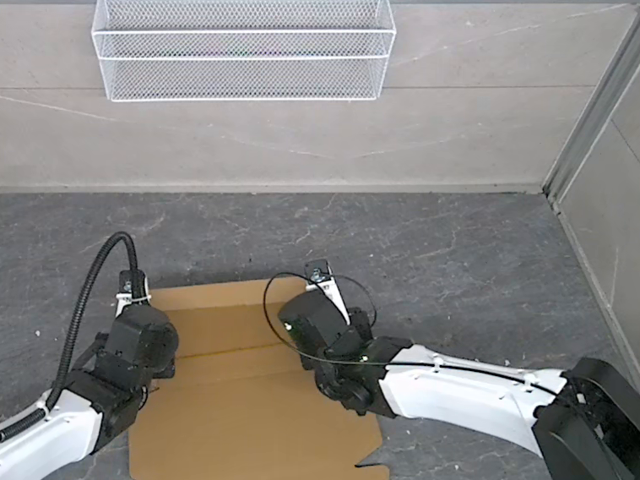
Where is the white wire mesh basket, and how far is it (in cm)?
(185, 42), 91.9 cm
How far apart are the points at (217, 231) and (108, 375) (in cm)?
52.1
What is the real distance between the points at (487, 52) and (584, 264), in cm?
46.3
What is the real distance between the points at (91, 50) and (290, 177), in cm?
50.4
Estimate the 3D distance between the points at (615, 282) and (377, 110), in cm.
53.0
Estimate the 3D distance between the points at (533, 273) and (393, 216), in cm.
26.9
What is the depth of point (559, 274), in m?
1.117
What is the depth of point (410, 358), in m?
0.641
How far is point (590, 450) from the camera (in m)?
0.467
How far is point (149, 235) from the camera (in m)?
1.165
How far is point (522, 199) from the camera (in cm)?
125.3
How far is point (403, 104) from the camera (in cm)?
112.3
